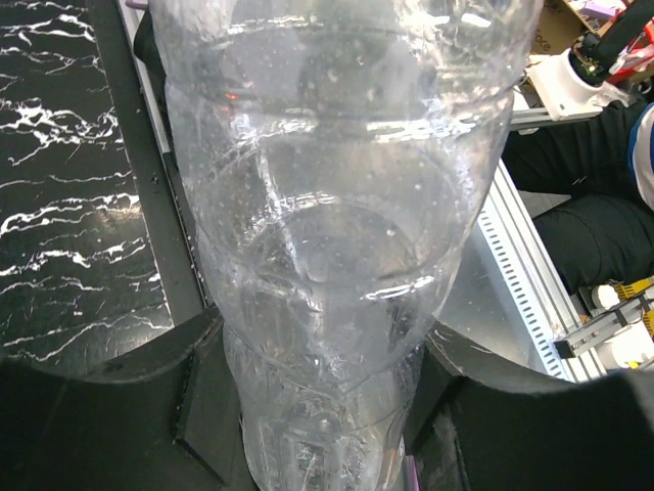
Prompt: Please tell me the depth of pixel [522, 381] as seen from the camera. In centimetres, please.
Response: 6.9 cm

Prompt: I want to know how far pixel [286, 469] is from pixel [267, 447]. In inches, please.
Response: 0.3 in

